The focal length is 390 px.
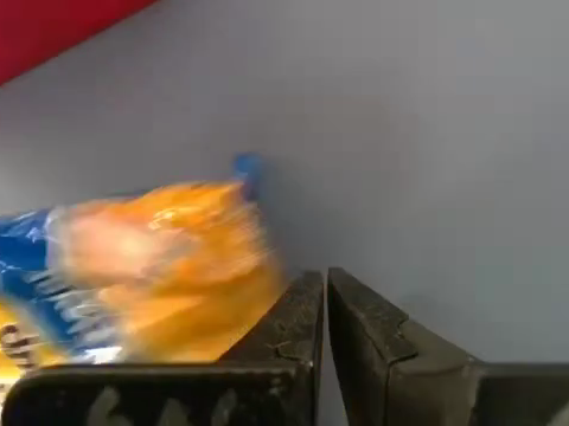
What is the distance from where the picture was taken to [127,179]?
0.145 m

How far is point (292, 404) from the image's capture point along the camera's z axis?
36 mm

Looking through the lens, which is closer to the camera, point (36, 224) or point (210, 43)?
point (36, 224)

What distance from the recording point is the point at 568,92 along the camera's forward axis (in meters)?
0.104

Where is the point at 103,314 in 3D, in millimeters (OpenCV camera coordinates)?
(-50, 28, 106)

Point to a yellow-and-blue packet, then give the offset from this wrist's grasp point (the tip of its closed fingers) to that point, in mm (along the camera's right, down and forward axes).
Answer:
[130,272], offset (-53, -4, -5)

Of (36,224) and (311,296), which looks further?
(36,224)

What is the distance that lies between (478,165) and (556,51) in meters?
0.036

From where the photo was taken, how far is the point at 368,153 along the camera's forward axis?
12.0 centimetres

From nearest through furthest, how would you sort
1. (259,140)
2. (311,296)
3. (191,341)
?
(311,296) → (191,341) → (259,140)

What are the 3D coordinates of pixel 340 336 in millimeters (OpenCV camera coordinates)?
(12, 27, 84)

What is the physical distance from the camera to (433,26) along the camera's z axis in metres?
0.113

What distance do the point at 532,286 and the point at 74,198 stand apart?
162 millimetres

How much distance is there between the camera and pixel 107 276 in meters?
0.105

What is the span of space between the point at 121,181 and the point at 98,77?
4.1 cm

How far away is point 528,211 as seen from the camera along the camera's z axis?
10.8 centimetres

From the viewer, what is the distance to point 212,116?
134mm

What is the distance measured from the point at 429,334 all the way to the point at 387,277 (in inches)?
2.09
